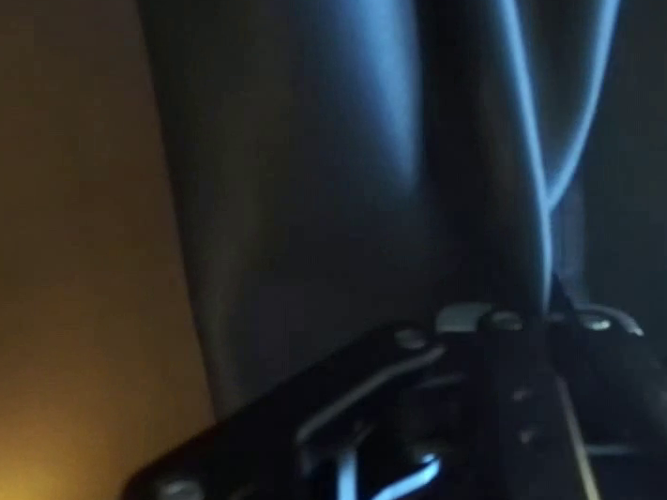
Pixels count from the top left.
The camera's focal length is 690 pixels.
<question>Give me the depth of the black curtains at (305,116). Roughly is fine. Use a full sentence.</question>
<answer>Measured from the camera, the black curtains at (305,116) are 155mm away.</answer>
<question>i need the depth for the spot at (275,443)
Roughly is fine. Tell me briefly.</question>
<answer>The spot at (275,443) lies at roughly 96mm from the camera.</answer>
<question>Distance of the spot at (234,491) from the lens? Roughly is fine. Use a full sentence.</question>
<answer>Relative to the camera, the spot at (234,491) sits at a depth of 88mm.</answer>
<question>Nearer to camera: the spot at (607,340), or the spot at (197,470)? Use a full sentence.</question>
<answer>Of the spot at (607,340) and the spot at (197,470), the one in front from the camera's view is the spot at (197,470).</answer>
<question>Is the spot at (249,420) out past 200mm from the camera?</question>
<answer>nope</answer>
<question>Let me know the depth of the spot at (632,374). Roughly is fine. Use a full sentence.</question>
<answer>In camera coordinates, the spot at (632,374) has a depth of 102mm.</answer>
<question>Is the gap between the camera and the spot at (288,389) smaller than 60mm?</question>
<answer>nope</answer>
